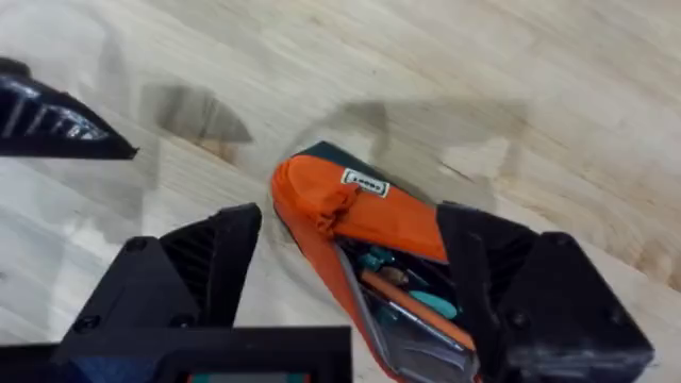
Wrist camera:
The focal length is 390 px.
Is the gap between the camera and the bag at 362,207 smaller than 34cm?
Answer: yes
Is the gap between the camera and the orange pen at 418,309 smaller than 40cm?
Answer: yes
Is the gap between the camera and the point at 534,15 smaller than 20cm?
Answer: no
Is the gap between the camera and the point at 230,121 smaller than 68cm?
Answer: yes
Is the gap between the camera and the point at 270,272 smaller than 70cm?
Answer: yes
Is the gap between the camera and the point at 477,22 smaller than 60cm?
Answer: yes
